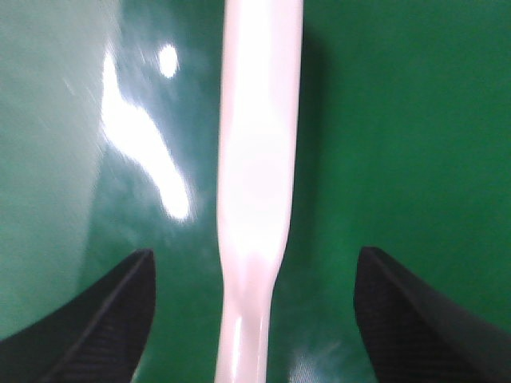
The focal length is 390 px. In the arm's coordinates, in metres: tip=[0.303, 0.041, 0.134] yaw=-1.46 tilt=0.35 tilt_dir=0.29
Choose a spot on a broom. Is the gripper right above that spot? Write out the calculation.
Broom: pixel (255, 183)
Going straight down, the gripper lands at: (262, 235)
Gap right in the picture: about -0.004 m
Gap up in the picture: about 0.026 m
Picture right, in the arm's axes = (cos(yaw), sin(yaw)) = (cos(-1.46), sin(-1.46)) = (0.111, -0.994)
Picture up, in the arm's axes = (-sin(yaw), cos(yaw)) = (0.994, 0.111)
Move = gap right * picture right + gap up * picture up = -0.004 * (0.111, -0.994) + 0.026 * (0.994, 0.111) = (0.025, 0.007) m
New position = tip + move = (0.303, 0.041) + (0.025, 0.007) = (0.328, 0.048) m
Distance to move = sqrt(0.025^2 + 0.007^2) = 0.026 m
Lined up (within 0.02 m)? 0.026 >= 0.02, so no
